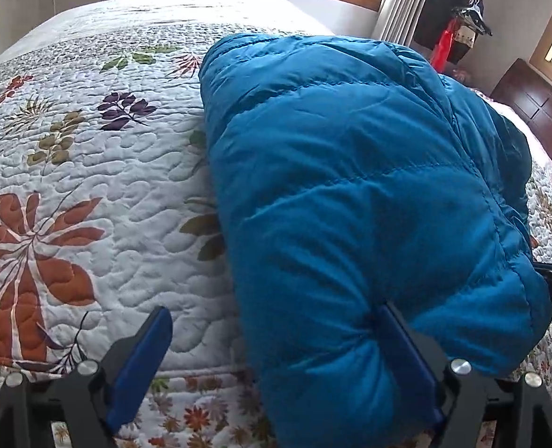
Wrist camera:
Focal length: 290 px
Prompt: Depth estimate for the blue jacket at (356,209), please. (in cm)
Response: Approximately 11.7 cm.

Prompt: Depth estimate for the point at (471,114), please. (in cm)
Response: Approximately 16.2 cm.

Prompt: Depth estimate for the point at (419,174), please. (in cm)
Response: Approximately 12.6 cm.

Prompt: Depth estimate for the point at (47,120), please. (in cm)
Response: Approximately 22.9 cm.

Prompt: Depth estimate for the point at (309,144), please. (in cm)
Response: Approximately 12.8 cm.

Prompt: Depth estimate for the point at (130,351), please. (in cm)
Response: Approximately 7.7 cm.

